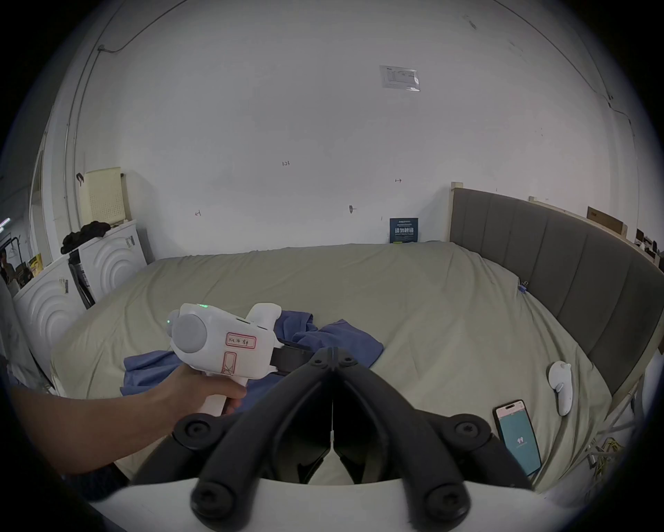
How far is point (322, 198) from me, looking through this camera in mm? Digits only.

1035

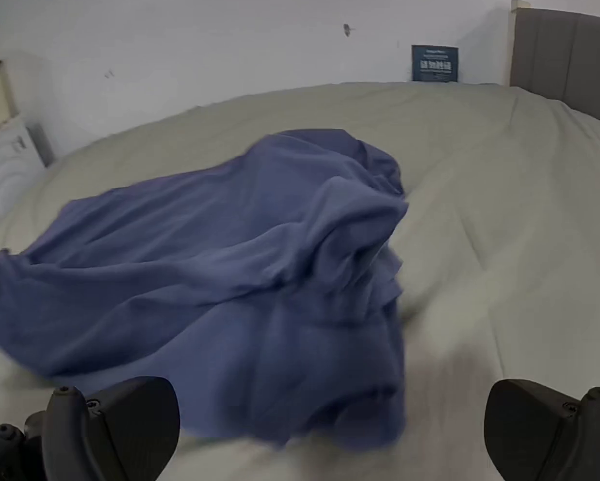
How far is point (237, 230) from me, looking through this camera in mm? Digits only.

267

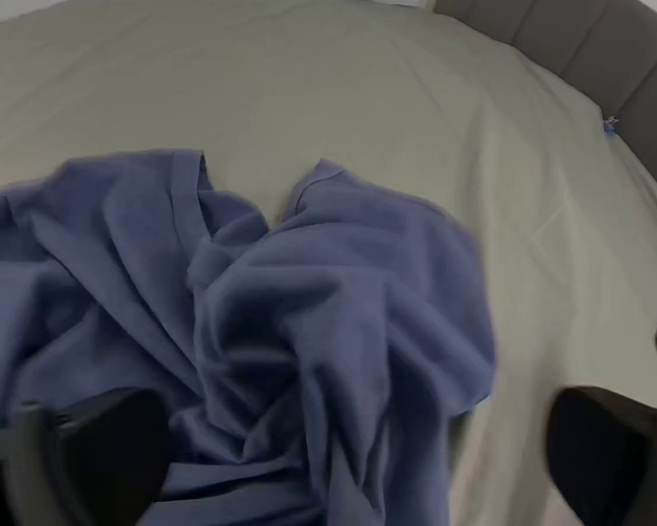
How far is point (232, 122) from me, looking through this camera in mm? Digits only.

250

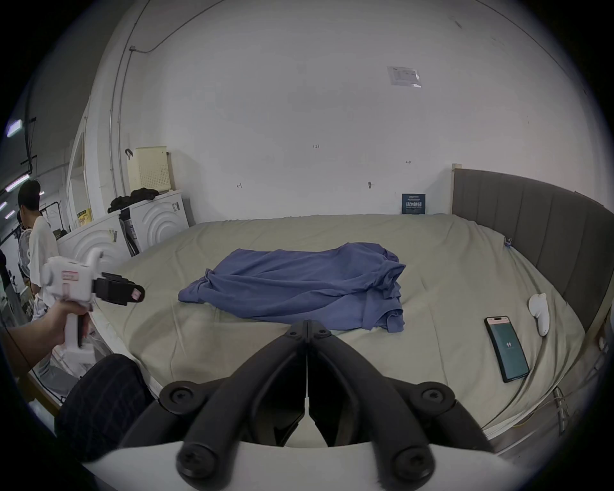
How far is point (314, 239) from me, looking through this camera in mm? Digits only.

763

